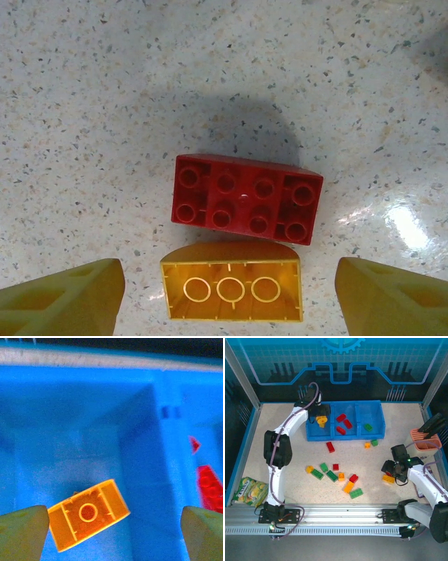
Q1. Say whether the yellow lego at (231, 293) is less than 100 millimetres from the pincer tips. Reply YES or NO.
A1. YES

